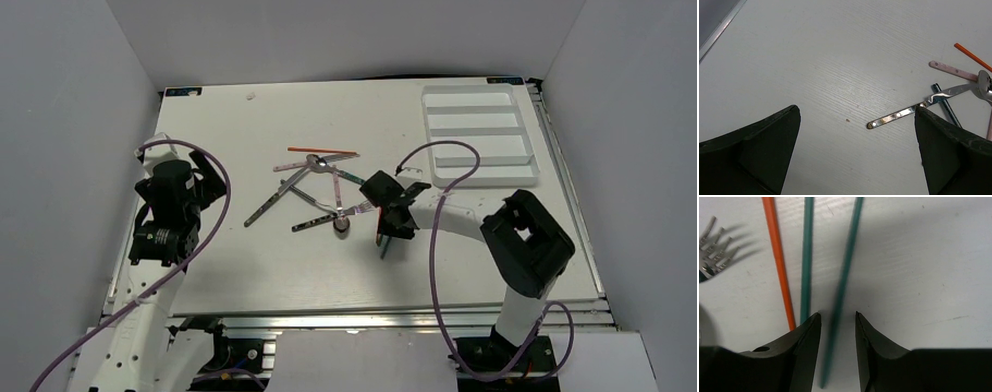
Q1. Which way is the spoon seen at <987, 85> from the gripper, left or right?
A1. Right

Q2. How far is the knife seen at <892, 117> from the end effector fingertips?
A2. Approximately 227 millimeters

Q3. How far does the hand need to go straight ahead to be even with the spoon seen at <987, 85>?
A3. Approximately 175 millimeters

